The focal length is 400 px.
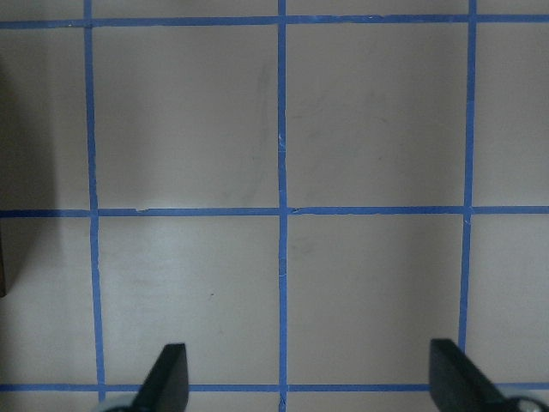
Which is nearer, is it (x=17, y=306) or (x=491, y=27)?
(x=491, y=27)

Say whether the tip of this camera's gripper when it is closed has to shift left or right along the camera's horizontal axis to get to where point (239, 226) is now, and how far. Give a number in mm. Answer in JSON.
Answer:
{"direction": "left", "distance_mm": 59}

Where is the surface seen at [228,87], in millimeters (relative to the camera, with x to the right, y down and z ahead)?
(-60, -149, 505)

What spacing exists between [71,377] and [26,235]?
0.200m

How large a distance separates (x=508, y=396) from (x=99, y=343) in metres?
0.554

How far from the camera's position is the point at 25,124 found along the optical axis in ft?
1.674

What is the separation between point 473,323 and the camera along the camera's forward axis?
1.726 ft

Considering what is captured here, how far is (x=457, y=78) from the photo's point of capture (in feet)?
1.643

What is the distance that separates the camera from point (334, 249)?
52.0 centimetres

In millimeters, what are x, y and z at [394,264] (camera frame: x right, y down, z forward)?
(154, 77, 521)

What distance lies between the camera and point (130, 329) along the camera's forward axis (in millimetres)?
532

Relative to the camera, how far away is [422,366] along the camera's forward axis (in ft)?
1.743

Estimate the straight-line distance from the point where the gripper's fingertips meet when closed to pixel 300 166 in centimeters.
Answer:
36.9

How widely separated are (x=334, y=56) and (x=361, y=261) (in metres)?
0.263

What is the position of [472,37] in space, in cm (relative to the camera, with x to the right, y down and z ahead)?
(24.4, -21.1, 49.6)

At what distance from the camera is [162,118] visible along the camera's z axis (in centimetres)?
50.9

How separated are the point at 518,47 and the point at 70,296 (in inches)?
25.94

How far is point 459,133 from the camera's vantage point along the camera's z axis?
0.506 meters

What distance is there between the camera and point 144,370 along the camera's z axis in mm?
536

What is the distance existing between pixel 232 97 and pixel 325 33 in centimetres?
14.1

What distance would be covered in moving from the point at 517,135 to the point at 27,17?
0.638 meters

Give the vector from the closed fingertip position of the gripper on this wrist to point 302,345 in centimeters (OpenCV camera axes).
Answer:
(2.3, 12.8, 37.1)

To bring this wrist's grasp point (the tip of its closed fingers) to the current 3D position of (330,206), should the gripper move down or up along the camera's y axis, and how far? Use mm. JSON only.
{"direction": "up", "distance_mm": 57}

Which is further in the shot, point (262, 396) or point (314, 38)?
point (262, 396)
